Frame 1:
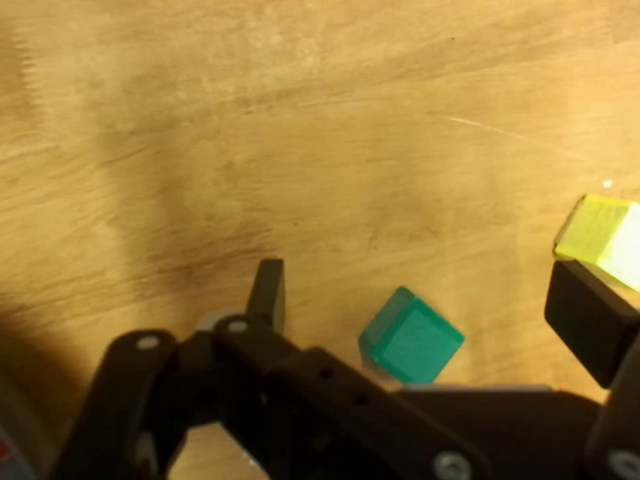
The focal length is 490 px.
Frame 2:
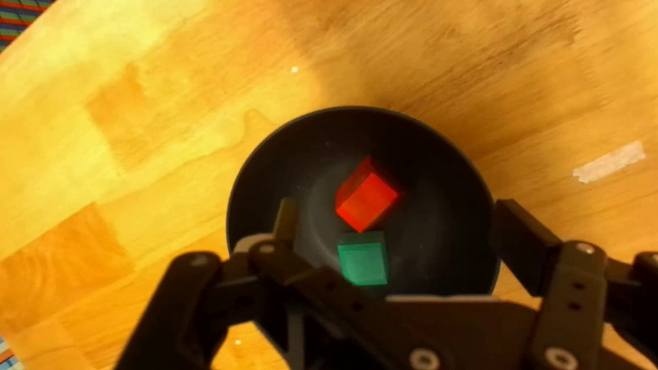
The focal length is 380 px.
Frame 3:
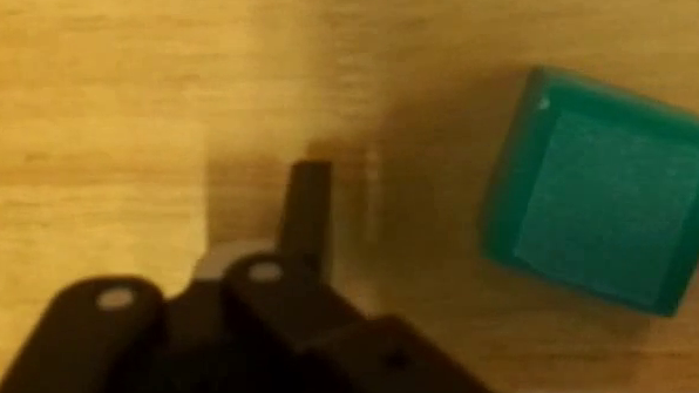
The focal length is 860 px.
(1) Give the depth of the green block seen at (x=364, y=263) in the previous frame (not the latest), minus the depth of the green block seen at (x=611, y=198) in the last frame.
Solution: 13.6 centimetres.
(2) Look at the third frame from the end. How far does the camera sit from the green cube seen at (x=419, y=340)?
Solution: 20.4 centimetres.
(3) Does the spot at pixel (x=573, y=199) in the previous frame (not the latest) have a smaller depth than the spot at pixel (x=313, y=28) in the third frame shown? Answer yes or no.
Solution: No.
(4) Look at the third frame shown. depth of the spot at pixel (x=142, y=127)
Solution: 16.5 centimetres.
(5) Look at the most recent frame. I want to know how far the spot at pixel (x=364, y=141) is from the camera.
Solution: 16.0 centimetres.
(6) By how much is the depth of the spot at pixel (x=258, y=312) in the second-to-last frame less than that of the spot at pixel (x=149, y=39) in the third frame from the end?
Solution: 9.0 centimetres.
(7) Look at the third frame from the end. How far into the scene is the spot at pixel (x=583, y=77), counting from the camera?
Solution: 23.0 centimetres.
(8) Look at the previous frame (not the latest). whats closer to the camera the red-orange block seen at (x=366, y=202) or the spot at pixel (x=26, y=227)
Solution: The red-orange block seen at (x=366, y=202).
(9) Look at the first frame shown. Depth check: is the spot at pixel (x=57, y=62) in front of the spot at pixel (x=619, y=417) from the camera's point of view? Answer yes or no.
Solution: No.
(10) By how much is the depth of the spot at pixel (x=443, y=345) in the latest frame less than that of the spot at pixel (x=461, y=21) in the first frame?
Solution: 5.4 centimetres.
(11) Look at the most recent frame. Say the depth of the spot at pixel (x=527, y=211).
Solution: 13.7 centimetres.
